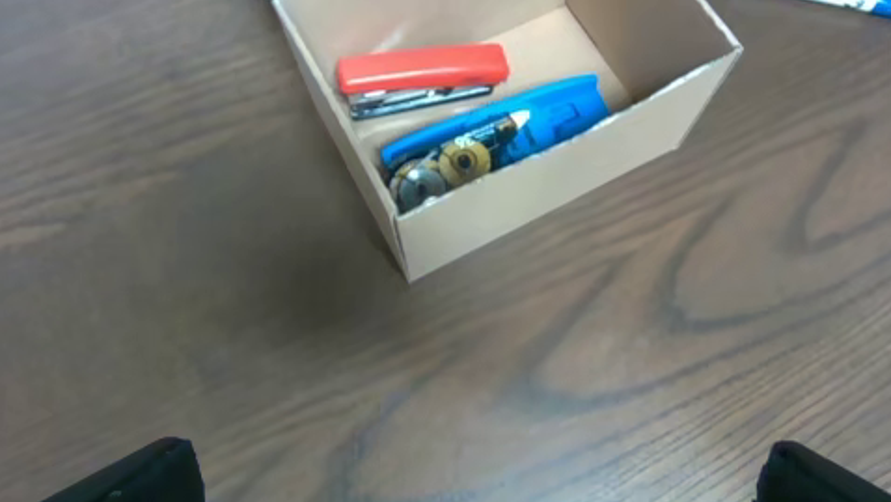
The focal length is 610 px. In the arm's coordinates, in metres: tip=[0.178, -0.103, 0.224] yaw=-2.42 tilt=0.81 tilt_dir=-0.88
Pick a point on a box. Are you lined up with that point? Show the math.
Box: at (675, 90)
Going straight down, the gripper lands at: (457, 481)
Error right in the picture ≈ 0.105 m
Error up in the picture ≈ 0.181 m
Picture right, in the arm's axes = (cos(yaw), sin(yaw)) = (cos(-2.42), sin(-2.42)) = (-0.751, -0.661)
Picture up, in the arm's axes = (-sin(yaw), cos(yaw)) = (0.661, -0.751)
Move = error right × picture right + error up × picture up = 0.105 × (-0.751, -0.661) + 0.181 × (0.661, -0.751) = (0.041, -0.205) m
New position = tip + move = (0.178, -0.103) + (0.041, -0.205) = (0.219, -0.308) m
Length of the move = √(0.041² + (-0.205)²) = 0.209 m
Lined up (within 0.02 m)? 0.209 ≥ 0.02, so no
